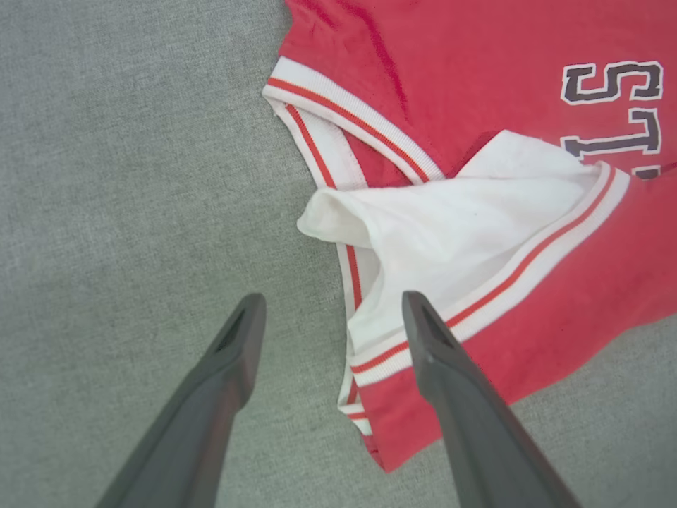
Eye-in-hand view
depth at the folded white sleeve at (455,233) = 6in.
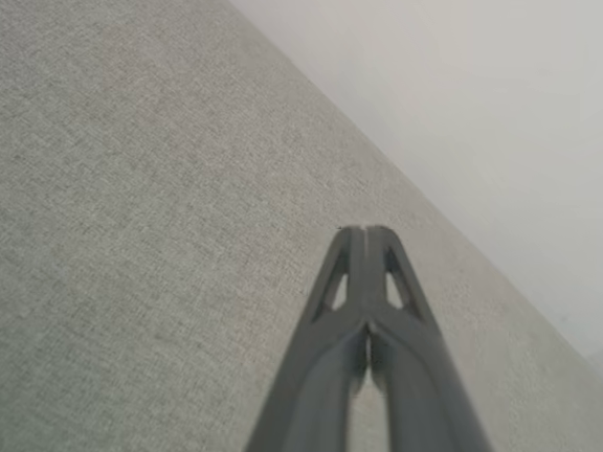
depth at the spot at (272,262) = 11in.
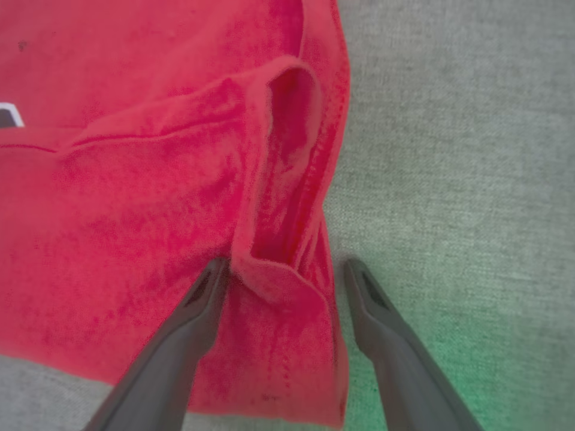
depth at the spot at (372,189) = 4in.
